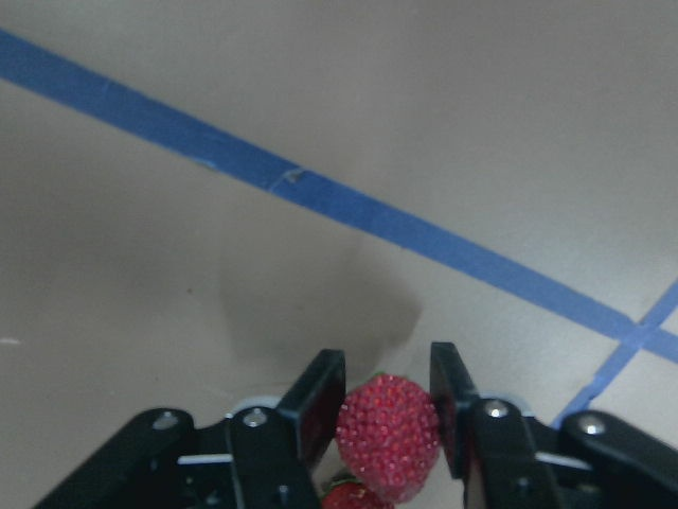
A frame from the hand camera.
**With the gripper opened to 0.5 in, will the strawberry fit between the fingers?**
no

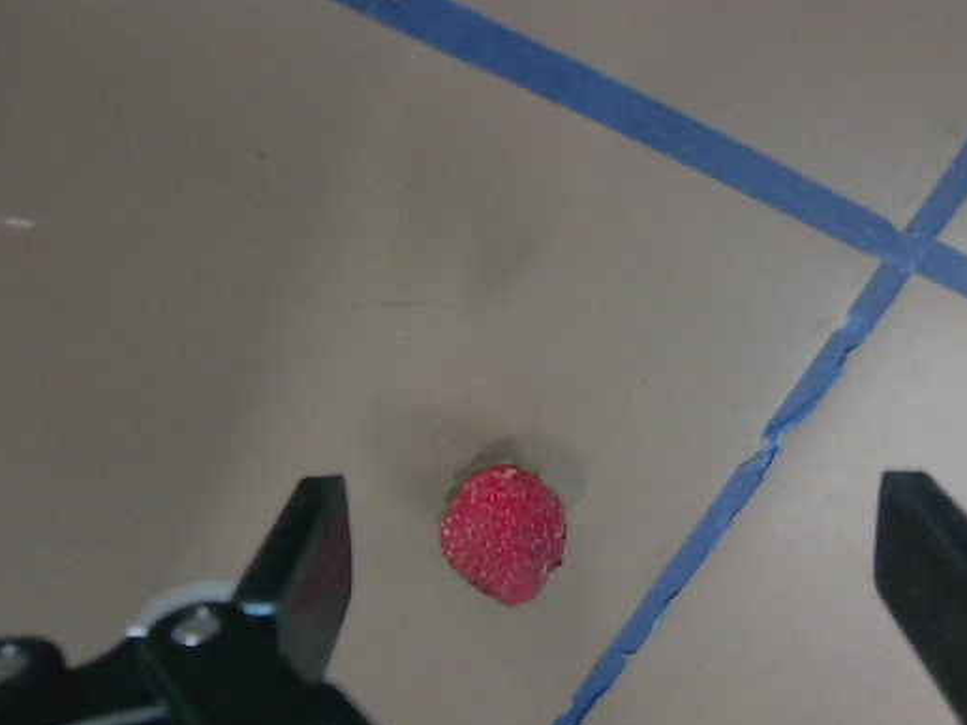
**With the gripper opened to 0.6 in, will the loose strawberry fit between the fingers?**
no

